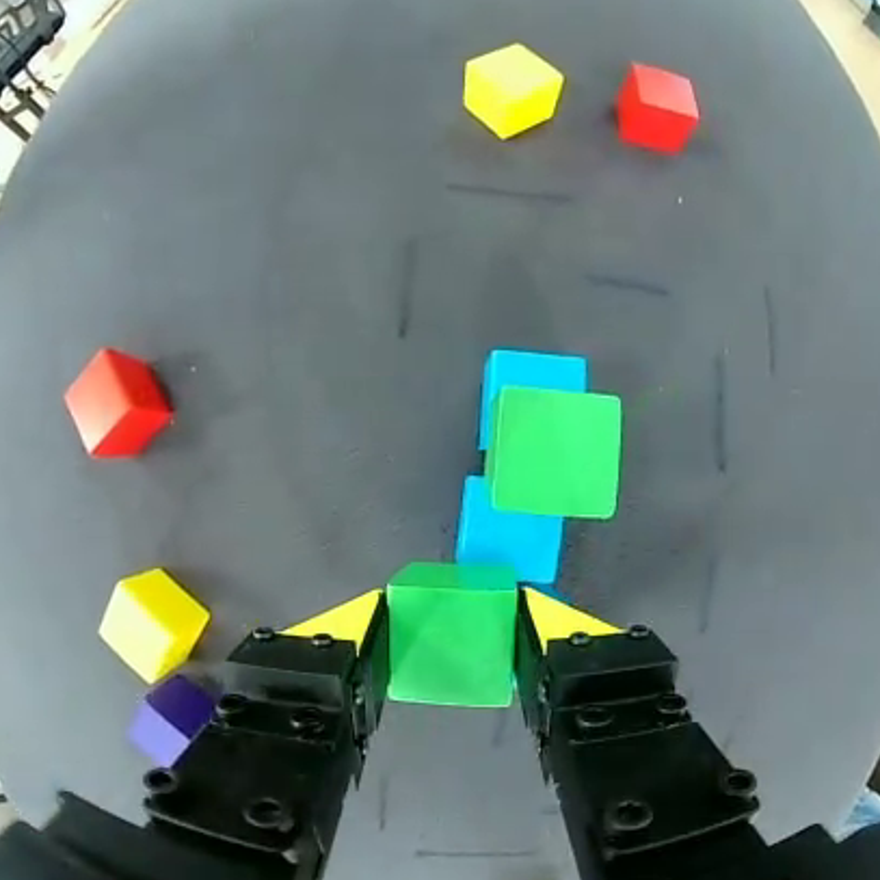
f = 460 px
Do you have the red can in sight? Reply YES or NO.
NO

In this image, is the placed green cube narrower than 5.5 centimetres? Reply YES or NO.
YES

